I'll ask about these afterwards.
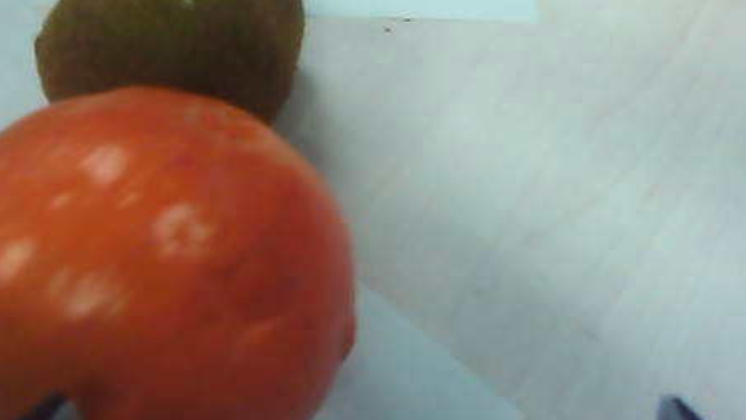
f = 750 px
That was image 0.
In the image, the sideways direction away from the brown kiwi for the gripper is right.
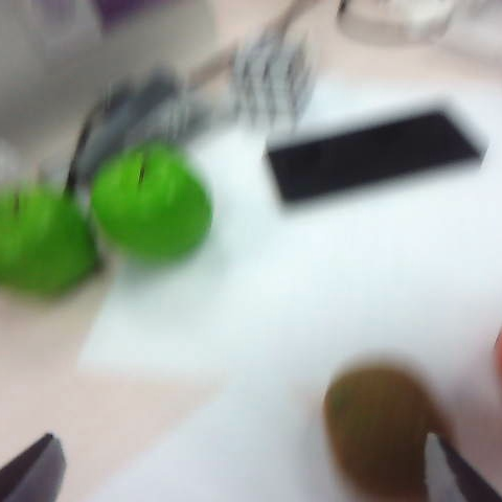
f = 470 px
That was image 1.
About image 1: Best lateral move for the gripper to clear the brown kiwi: left.
